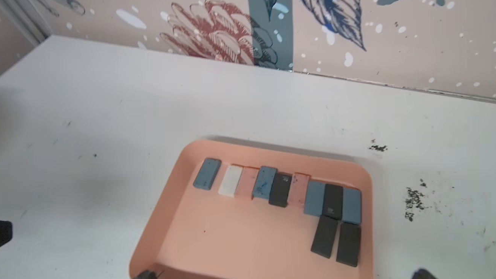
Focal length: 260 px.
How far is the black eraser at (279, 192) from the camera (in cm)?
35.8
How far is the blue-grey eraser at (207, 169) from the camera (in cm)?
36.2
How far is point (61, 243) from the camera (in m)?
0.338
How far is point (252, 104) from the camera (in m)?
0.474
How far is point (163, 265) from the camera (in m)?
0.319
